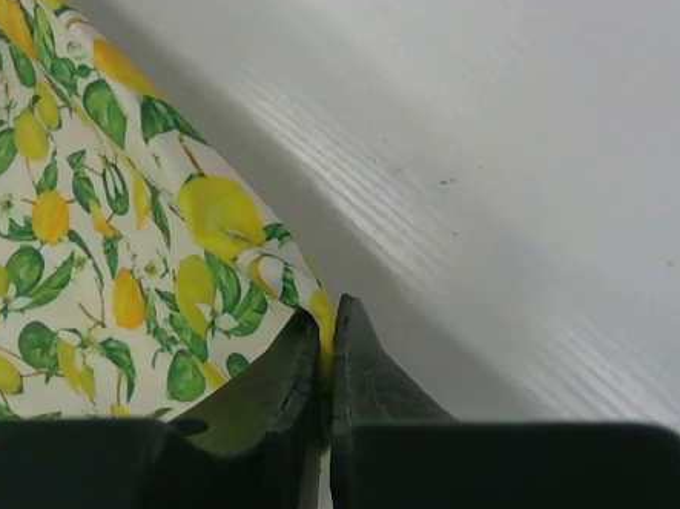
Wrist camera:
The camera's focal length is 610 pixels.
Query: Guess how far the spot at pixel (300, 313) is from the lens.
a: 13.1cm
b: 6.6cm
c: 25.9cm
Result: a
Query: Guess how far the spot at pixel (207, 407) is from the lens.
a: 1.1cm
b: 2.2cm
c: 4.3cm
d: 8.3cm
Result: d
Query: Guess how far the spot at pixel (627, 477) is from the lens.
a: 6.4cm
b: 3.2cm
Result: b
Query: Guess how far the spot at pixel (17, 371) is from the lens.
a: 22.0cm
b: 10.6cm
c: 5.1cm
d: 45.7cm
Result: a
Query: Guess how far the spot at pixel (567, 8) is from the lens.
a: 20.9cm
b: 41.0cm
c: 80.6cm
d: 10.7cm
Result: a
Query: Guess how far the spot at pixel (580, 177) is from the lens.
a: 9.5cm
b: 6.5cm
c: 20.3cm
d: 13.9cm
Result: c
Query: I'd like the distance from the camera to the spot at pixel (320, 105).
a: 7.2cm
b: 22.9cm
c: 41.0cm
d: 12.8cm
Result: b
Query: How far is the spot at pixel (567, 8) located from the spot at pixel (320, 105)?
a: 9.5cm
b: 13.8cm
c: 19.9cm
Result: a
